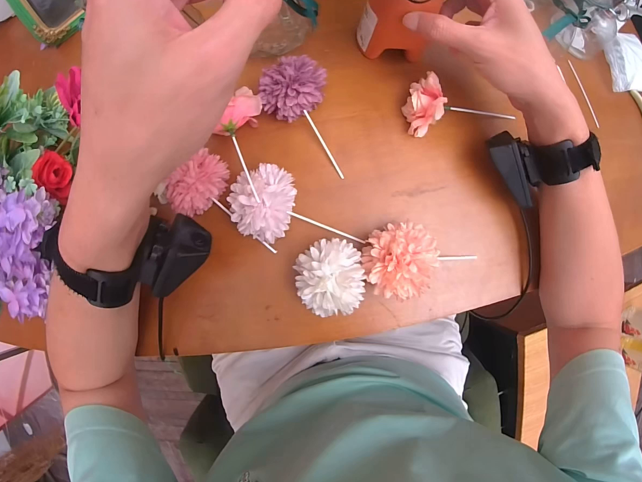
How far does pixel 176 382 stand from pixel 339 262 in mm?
1104

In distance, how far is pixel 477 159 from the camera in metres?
0.305

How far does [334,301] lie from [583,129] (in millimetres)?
248

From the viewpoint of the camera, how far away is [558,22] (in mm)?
184

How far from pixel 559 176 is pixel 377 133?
174mm

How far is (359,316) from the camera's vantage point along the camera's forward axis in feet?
0.998

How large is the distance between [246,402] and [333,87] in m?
0.476

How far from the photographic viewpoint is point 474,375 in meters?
0.514

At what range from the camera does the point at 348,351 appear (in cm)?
49.5

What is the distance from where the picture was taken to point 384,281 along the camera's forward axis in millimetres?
263

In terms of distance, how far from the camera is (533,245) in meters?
0.286

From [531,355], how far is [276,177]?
52.0cm

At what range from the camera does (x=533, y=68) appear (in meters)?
0.182

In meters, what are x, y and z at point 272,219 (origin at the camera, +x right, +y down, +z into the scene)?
(-0.039, -0.017, 0.264)

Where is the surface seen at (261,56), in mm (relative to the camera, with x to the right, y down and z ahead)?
(-63, -184, 296)

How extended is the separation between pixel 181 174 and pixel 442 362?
0.460 m

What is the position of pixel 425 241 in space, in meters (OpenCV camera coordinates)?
(0.084, 0.001, 0.260)

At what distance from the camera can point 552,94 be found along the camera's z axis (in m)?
0.184
